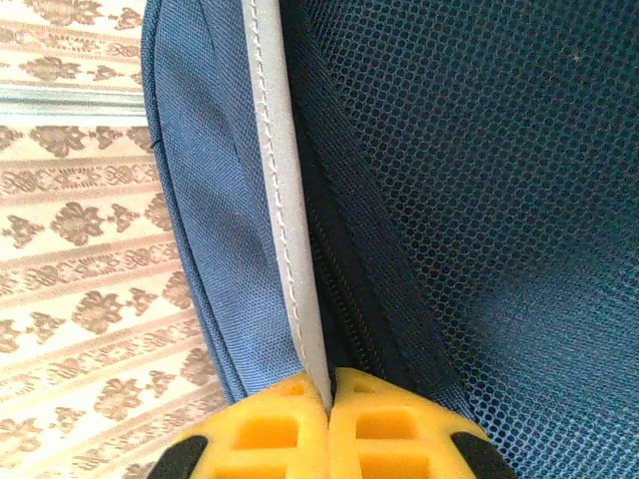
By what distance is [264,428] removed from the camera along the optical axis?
71mm

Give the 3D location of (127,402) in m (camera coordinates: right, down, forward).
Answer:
(-0.311, 0.261, 0.616)

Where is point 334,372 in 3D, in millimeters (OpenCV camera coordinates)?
(3, 30, 86)

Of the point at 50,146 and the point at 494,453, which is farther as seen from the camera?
the point at 50,146

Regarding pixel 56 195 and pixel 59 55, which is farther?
pixel 56 195

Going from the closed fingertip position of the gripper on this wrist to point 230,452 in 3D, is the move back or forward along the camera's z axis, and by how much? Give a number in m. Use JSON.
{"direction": "back", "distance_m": 0.035}

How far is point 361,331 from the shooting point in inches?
3.71

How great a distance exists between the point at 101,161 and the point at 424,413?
696 millimetres

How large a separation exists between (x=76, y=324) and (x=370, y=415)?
2.124 ft

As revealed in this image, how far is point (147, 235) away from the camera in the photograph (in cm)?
66.3

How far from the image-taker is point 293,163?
66 mm

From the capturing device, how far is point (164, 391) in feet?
2.144

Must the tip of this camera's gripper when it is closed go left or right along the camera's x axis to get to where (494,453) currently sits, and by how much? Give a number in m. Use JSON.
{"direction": "right", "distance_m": 0.024}

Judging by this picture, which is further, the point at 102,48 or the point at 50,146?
the point at 50,146

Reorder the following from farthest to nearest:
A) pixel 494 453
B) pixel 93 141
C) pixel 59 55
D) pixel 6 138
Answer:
pixel 93 141 > pixel 6 138 > pixel 59 55 > pixel 494 453

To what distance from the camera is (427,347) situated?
9.2 centimetres

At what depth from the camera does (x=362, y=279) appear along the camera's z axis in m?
0.096

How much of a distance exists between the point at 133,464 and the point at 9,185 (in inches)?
18.23

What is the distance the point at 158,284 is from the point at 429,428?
0.675 m

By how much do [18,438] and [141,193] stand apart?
39.2cm

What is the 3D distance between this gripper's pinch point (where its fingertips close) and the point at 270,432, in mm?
25

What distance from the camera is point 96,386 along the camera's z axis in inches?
23.29

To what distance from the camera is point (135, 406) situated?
2.042ft

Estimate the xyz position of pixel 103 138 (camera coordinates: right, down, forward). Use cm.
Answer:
(-36.1, -16.6, 63.6)

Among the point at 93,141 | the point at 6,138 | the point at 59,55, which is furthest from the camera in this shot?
the point at 93,141

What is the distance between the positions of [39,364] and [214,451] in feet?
2.113

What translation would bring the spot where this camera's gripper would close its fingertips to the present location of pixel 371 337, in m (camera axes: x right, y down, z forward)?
(0.011, -0.012, 0.001)
